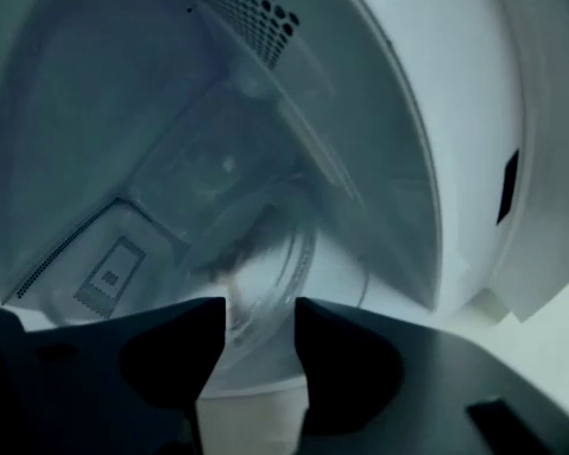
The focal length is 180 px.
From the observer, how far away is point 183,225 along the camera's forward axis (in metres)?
0.32

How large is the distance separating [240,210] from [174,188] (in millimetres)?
134

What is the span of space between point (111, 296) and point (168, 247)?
13.8 centimetres

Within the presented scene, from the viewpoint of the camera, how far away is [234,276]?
0.19 m

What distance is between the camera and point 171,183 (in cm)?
27.0

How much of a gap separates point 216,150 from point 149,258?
0.741ft

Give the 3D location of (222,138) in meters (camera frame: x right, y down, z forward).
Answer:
(-0.095, -0.140, 0.249)

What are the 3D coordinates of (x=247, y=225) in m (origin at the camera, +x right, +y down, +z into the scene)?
(-0.050, -0.003, 0.241)

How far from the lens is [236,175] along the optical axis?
0.937 feet

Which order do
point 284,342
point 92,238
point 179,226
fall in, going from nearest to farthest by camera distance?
point 284,342 < point 92,238 < point 179,226

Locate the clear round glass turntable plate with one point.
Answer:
[271, 264]

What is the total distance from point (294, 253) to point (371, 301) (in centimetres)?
8.4

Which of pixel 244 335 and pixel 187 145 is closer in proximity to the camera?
pixel 244 335

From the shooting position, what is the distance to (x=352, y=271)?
108 millimetres

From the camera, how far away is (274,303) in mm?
138

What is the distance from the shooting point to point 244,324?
13.7 centimetres

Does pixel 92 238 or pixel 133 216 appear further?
pixel 133 216

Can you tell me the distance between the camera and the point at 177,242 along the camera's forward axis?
1.039 ft
